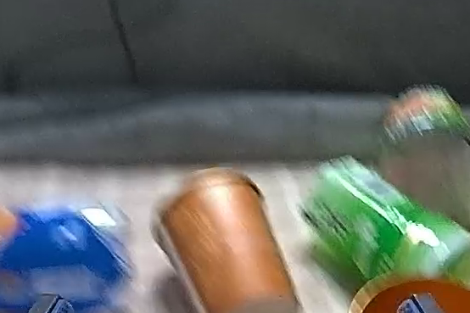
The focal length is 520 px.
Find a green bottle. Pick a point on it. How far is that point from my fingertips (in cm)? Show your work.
Where the fingertips would meet: pixel (235, 299), depth ≈ 13.1 cm
Green bottle: pixel (371, 232), depth ≈ 30.9 cm
Forward = object depth - fingertip depth = 30.9 - 13.1 = 17.8 cm
Right of the fingertips ≈ 8.2 cm
Down from the fingertips ≈ 0.7 cm
Straight-line distance = √(forward² + right² + down²) = √(17.8² + 8.2² + 0.7²) = 19.6 cm
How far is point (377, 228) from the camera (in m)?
0.308
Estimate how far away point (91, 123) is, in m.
0.423
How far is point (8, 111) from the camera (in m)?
0.412
